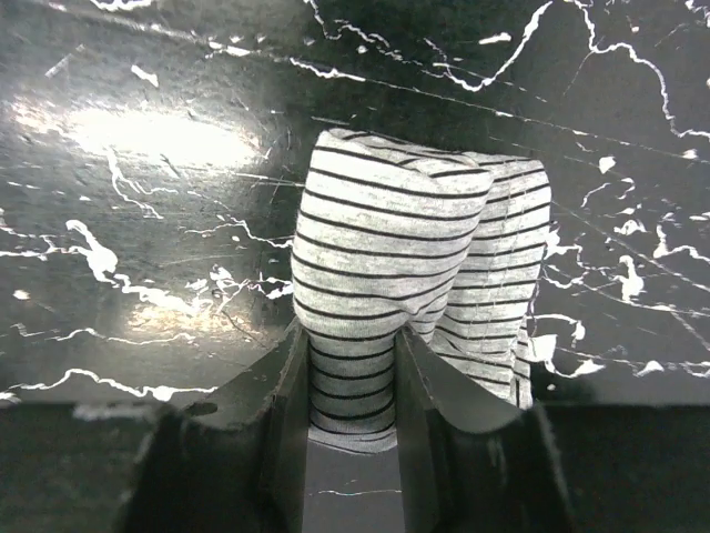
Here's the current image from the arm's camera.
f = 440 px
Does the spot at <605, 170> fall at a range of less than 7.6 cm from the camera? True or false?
false

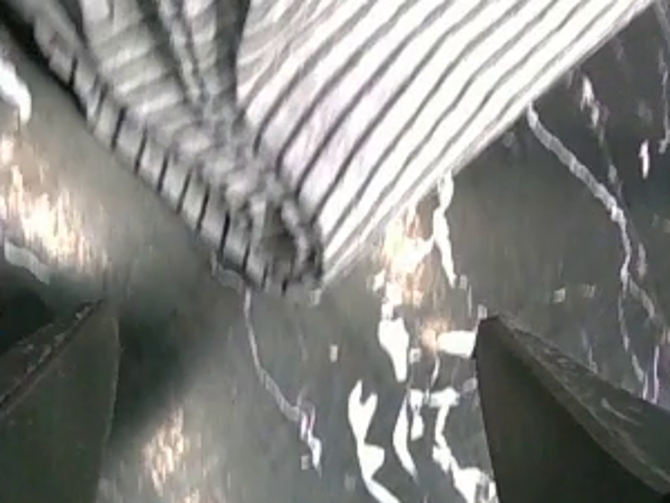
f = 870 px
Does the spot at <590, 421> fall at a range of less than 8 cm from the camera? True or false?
false

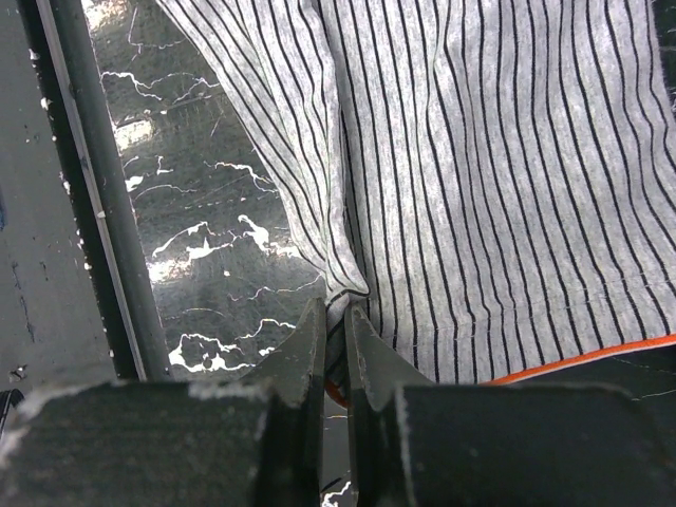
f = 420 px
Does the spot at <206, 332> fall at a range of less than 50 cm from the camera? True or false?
true

